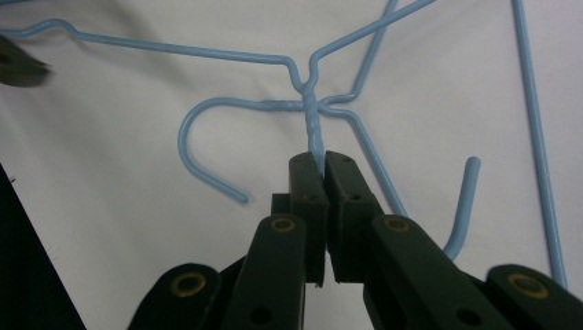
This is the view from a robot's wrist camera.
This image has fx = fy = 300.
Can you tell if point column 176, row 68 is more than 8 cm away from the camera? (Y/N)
Y.

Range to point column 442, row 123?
16.7 cm.

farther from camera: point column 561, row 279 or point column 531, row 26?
Point column 531, row 26.

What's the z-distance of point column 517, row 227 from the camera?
15.6 cm.

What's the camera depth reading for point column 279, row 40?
18.1 cm.

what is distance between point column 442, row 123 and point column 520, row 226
6.7 cm.

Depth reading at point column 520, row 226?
15.6 cm.

